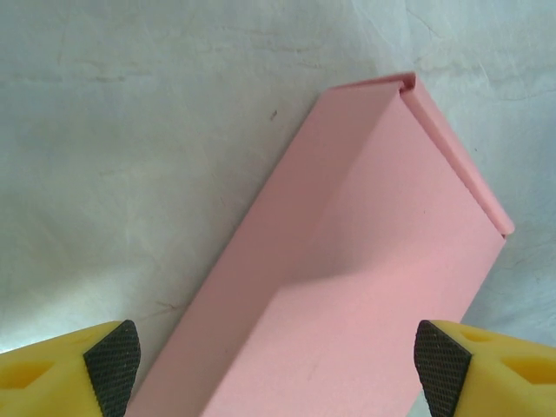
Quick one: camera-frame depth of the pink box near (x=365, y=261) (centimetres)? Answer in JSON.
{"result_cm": 11.0}
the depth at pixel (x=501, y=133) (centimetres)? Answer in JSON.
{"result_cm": 21.1}
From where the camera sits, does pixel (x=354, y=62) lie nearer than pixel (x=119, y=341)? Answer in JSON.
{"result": false}
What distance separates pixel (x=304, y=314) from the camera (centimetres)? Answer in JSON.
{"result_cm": 10.3}
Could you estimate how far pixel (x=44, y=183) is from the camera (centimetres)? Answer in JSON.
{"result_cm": 9.7}
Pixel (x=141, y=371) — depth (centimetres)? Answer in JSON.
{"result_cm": 12.5}
